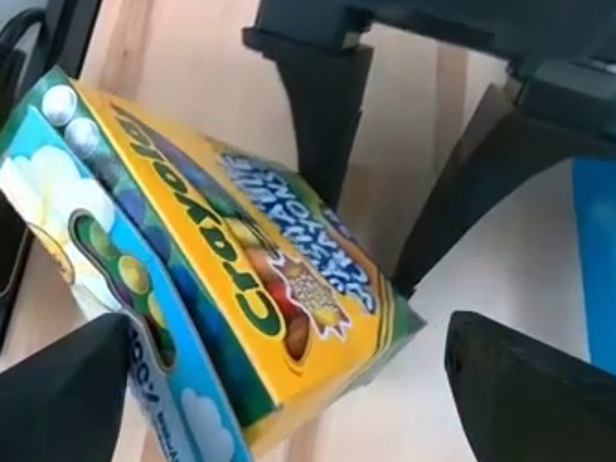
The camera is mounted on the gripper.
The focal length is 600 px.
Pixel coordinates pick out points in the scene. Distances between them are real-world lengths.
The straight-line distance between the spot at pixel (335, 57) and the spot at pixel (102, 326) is 84 millimeters.
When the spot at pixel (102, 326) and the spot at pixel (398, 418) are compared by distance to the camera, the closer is the spot at pixel (102, 326).
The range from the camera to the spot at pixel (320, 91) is 146 millimeters.
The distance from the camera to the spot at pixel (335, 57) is 141 millimeters.
